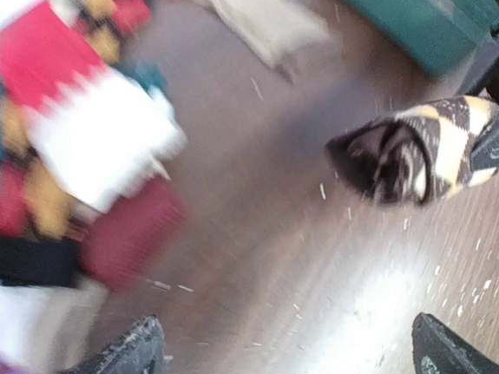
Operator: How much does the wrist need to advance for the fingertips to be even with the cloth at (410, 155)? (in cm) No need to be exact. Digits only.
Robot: 6
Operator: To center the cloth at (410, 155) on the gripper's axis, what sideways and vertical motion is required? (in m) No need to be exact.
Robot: right: 0.05, then up: 0.05
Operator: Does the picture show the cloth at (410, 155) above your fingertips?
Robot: yes
